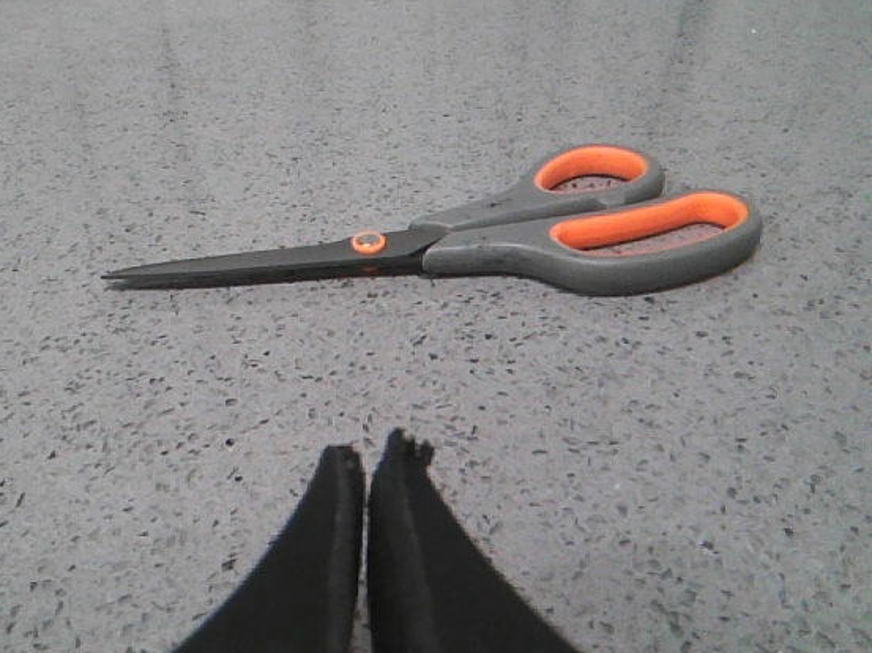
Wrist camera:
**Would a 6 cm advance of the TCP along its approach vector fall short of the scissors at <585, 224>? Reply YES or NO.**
YES

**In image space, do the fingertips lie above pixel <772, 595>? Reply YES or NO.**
YES.

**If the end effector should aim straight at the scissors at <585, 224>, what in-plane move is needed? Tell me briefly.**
Jog 7.0 cm right and 0.3 cm up.

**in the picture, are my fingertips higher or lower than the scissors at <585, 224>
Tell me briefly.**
The fingertips are lower in the picture.

